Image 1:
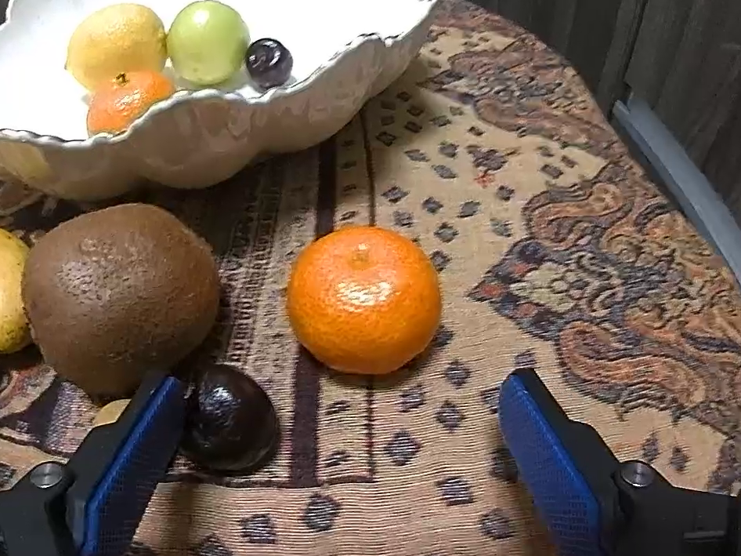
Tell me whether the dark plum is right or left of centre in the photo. left
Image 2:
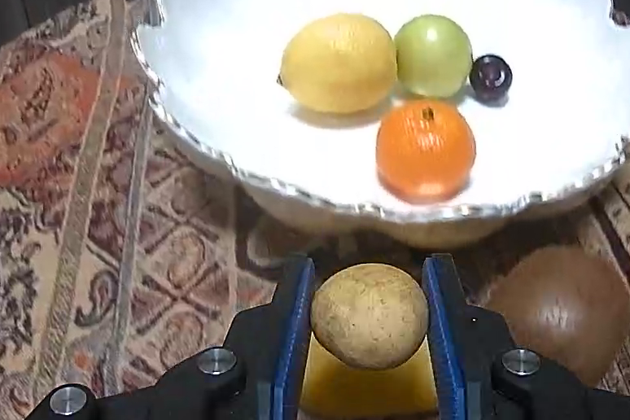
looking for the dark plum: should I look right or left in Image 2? right
